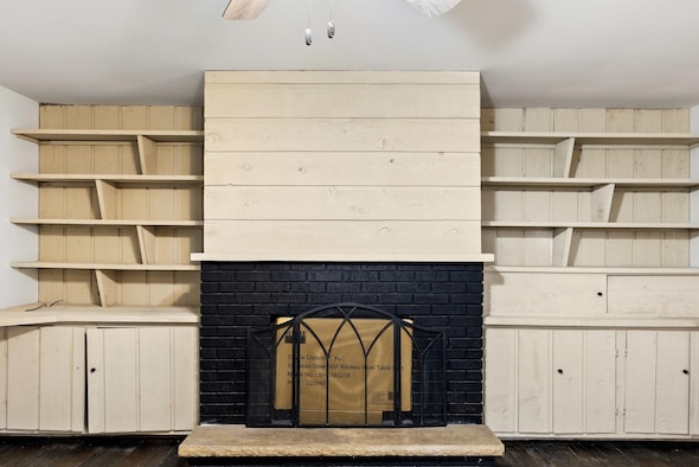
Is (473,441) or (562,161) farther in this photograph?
(562,161)

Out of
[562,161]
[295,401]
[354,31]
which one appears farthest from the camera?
[562,161]

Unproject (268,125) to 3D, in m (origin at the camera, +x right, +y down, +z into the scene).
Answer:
(-0.48, -0.63, 3.33)

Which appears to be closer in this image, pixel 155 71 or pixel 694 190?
pixel 155 71

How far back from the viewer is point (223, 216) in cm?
330

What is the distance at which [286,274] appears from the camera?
329cm

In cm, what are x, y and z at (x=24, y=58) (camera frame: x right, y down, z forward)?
(-180, -97, 314)

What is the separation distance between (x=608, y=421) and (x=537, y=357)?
593 mm

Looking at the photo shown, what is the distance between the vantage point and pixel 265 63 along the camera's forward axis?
3.22m

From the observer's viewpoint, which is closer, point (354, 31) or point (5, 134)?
point (354, 31)

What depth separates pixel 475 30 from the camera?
2725 millimetres

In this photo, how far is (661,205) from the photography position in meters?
4.15

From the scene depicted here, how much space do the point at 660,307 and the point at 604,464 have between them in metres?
1.04

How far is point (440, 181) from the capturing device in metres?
3.32

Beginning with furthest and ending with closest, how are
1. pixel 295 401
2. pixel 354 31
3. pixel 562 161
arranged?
pixel 562 161 > pixel 295 401 > pixel 354 31

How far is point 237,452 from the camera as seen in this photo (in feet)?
9.83

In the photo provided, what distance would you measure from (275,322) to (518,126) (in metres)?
2.23

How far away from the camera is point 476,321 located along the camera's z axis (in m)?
3.34

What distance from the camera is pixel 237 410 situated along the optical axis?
3324 millimetres

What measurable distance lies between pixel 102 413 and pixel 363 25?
2.78m

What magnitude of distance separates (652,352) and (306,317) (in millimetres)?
2195

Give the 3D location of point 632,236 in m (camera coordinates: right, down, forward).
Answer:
(2.03, 0.02, 4.11)

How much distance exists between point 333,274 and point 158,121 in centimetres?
185
